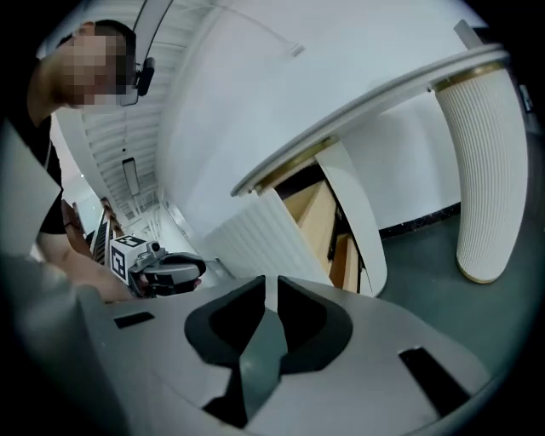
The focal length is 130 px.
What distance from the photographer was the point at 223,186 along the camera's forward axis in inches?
50.26

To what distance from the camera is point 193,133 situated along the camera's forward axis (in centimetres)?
110.1

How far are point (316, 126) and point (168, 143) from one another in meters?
2.151

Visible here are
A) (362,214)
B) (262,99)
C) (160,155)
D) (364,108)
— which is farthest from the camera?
(160,155)

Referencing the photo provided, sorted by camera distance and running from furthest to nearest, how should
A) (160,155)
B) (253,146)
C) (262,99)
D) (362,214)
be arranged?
(160,155)
(253,146)
(262,99)
(362,214)

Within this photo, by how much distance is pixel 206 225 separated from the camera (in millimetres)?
1934

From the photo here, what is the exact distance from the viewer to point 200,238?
236.9cm

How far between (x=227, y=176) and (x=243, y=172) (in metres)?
0.221

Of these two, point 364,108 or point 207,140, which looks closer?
point 364,108

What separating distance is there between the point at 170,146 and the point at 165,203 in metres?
1.725

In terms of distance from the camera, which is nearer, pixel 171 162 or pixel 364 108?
pixel 364 108

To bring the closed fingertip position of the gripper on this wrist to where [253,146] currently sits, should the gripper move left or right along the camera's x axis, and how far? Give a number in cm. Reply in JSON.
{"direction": "left", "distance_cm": 14.1}

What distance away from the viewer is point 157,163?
1.870 m

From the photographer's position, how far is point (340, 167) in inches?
14.37

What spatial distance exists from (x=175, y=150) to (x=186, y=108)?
0.617 m

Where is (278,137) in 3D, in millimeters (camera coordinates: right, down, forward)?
(35, -521, 787)

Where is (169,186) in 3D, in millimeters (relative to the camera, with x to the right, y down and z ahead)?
(-1959, -531, 2016)

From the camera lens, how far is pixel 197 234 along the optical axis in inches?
92.61

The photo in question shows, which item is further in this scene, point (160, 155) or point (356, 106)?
point (160, 155)

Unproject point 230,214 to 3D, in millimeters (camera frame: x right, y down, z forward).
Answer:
(-495, -10, 1458)

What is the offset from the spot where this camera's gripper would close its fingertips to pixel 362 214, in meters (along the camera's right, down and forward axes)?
(0.312, -0.056, 0.281)

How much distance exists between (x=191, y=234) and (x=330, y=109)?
3.129 meters

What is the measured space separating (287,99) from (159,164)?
2.490 meters

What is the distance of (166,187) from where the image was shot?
210.2 cm

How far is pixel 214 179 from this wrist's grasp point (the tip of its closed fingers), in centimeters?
141.3

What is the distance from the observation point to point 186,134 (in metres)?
1.155
